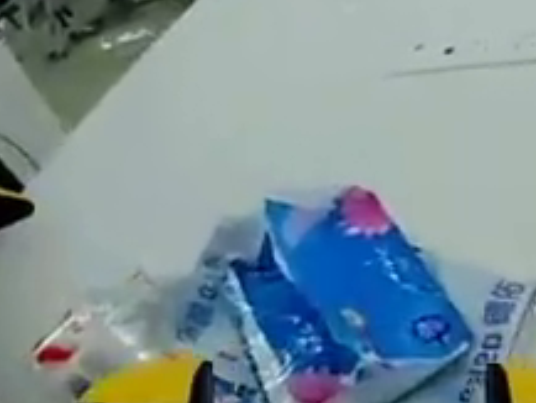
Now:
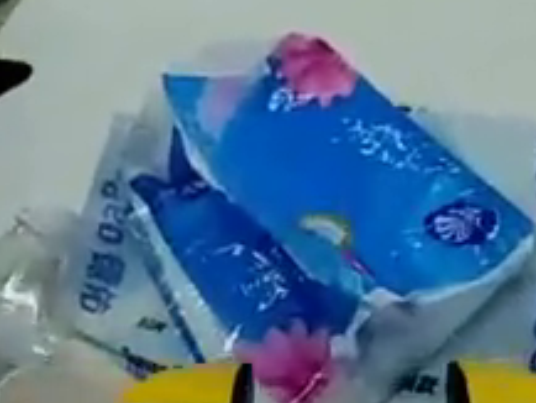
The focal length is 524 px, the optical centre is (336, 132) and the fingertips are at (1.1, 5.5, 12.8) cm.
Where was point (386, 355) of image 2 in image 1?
[370, 393]
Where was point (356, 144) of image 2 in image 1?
[381, 268]
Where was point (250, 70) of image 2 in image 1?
[322, 205]
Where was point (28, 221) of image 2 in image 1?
[146, 273]
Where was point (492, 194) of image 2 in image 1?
[455, 313]
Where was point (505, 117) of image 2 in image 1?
[477, 268]
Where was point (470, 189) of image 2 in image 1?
[443, 308]
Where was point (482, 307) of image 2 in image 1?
[434, 375]
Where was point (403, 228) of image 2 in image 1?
[398, 325]
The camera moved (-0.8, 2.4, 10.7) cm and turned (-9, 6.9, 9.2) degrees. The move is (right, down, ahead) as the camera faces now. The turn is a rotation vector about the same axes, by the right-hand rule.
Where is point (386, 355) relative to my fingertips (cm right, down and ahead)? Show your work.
In image 1: (370, 393)
Lens distortion: too large to triangulate
Depth by eye ≈ 12.0 cm
Right of the camera ≈ 1.2 cm
Down from the camera ≈ 5.5 cm
Offset = (right, down, depth) - fingertips = (1.2, 5.5, 12.0) - (1.1, 5.5, 12.8) = (0.1, 0.0, -0.8) cm
Is that point where the fingertips would close? yes
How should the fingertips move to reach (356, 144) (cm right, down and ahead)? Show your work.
In image 1: (381, 268)
Lens distortion: too large to triangulate
Depth by eye ≈ 17.9 cm
Right of the camera = (x - centre x) * depth / focal length = (356 - 336) * 17.9 / 524 = 0.7 cm
Down from the camera = (y - centre y) * depth / focal length = (144 - 132) * 17.9 / 524 = 0.4 cm
Offset = (right, down, depth) - fingertips = (0.7, 0.4, 17.9) - (1.1, 5.5, 12.8) = (-0.4, -5.1, 5.1) cm
Is that point where the fingertips would close? no
